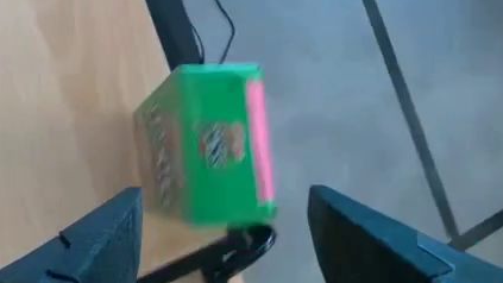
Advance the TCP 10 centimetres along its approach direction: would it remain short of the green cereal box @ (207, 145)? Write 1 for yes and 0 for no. 0
